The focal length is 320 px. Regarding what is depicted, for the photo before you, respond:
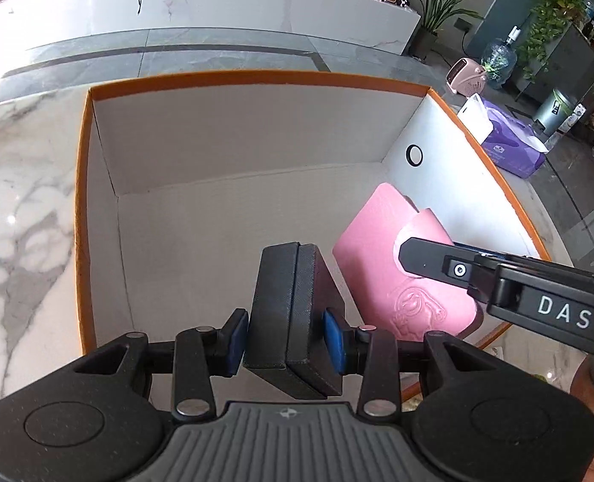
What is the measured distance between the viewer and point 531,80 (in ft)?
6.04

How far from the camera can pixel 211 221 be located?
26.0 cm

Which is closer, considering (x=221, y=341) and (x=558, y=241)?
(x=221, y=341)

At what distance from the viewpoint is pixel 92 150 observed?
155 millimetres

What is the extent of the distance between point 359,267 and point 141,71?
1.18 m

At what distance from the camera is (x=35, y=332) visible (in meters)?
0.17

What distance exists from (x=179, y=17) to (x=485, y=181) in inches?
59.11

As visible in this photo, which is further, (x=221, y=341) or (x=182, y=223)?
(x=182, y=223)

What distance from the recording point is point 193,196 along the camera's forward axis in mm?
266

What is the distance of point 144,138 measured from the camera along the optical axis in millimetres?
203

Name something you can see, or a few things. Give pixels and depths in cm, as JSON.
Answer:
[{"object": "black textured rectangular case", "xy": [293, 304], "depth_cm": 13.0}, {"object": "white orange-rimmed cardboard box", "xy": [82, 193], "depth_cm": 12.8}, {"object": "pink embossed leather wallet", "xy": [397, 270], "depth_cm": 17.5}]

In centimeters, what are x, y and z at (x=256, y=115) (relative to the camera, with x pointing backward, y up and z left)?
(-23.2, 9.7, 3.1)

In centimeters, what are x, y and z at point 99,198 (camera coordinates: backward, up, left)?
(-16.8, 2.6, 12.1)

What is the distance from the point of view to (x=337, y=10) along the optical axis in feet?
4.27

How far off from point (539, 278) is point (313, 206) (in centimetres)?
23.2

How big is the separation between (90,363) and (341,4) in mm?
1743

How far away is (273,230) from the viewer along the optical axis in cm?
27.2

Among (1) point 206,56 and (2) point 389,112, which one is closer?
(2) point 389,112
